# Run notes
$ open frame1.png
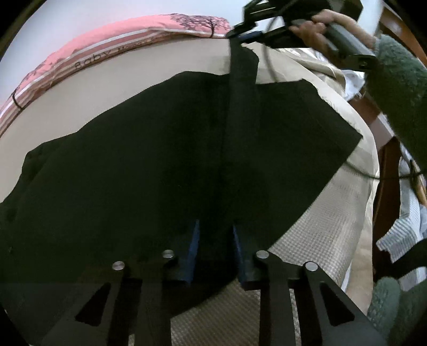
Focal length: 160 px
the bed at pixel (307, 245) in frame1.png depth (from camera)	13.0 cm.
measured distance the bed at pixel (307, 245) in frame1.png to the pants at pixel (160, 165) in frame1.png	15.7 cm.
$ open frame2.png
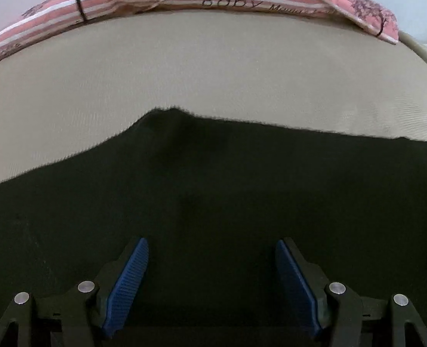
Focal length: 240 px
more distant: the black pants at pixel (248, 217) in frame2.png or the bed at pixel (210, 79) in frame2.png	The bed.
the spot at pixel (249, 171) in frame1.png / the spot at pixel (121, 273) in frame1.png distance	13.2 cm.
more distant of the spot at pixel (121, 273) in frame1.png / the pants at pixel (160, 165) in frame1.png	The pants at pixel (160, 165) in frame1.png.
